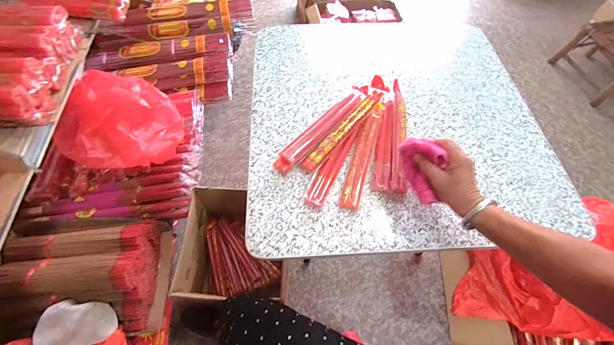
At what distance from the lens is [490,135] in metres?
0.674

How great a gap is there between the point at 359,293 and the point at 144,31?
4.963 ft

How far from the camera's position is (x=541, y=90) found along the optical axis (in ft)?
4.988

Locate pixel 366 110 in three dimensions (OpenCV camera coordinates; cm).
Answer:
(13.3, -14.0, 64.0)

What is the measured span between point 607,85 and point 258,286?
188.5 centimetres

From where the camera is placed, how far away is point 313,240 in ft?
1.759

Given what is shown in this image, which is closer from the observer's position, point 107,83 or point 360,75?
point 360,75

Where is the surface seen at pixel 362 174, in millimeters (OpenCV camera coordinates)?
(116, 5, 592)

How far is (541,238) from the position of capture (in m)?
0.374

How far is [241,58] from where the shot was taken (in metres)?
1.587

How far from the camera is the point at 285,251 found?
525 mm

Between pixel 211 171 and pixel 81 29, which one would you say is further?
pixel 211 171

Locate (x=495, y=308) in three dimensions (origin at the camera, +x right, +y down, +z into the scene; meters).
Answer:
(0.509, 0.366, 0.771)

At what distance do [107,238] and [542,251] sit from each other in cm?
103.9

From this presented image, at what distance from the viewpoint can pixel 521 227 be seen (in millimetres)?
395

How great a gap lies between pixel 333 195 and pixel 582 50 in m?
1.798

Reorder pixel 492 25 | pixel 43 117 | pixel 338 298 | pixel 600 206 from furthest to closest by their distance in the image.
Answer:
pixel 492 25 > pixel 338 298 > pixel 600 206 > pixel 43 117

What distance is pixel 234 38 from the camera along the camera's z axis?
1425 mm

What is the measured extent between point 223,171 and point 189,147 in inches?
12.82

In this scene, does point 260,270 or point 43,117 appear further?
point 260,270

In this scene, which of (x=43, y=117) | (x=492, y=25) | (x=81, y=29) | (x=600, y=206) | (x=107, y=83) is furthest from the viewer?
(x=492, y=25)

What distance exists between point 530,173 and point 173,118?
107.5cm

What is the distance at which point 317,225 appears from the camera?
0.550 metres
